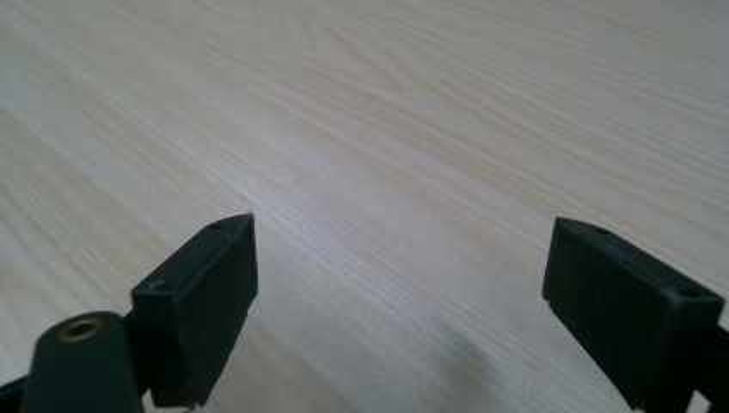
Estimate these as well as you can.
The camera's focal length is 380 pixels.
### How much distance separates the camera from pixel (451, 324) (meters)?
0.125 meters

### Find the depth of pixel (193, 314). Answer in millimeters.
64 millimeters

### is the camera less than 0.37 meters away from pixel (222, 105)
yes

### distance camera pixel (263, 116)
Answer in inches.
6.8 inches

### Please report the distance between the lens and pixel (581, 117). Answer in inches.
7.9 inches

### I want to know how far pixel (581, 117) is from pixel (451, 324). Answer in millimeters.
144 millimeters

